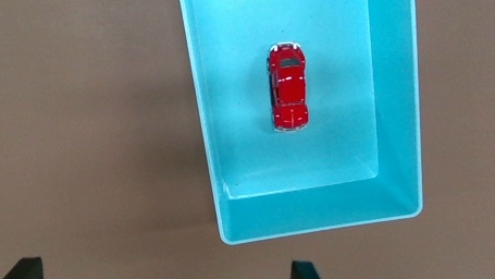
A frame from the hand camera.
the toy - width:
4.4 cm
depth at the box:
53.2 cm
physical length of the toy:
11.1 cm
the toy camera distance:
51.8 cm
